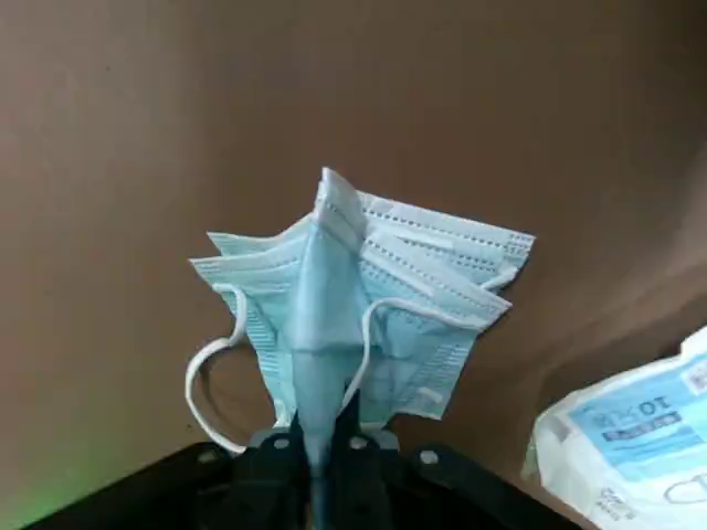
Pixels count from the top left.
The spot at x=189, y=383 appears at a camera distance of 18 centimeters.
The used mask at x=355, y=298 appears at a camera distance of 14 centimeters.
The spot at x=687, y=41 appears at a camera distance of 11 centimeters.
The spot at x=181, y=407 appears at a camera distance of 19 centimeters.
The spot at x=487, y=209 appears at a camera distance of 14 centimeters.
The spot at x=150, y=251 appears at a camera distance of 15 centimeters.
